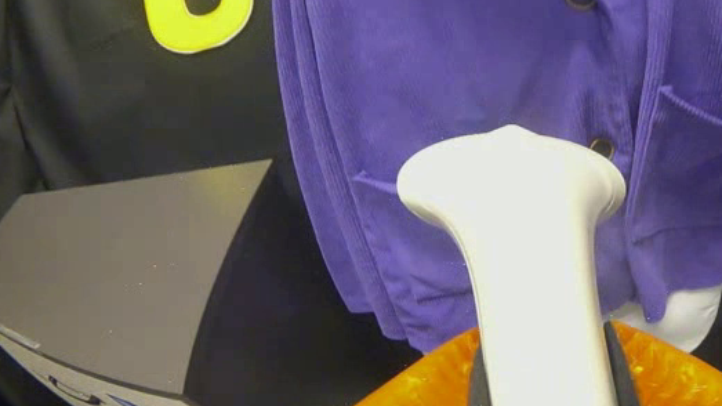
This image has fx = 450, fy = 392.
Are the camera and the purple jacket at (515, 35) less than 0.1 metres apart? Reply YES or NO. NO
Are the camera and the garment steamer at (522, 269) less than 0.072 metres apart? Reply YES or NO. NO
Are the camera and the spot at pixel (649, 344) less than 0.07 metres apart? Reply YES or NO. NO
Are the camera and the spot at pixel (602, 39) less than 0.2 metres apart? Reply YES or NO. NO
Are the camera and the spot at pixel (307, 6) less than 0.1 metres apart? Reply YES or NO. NO
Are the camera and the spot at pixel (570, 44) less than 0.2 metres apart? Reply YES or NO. NO
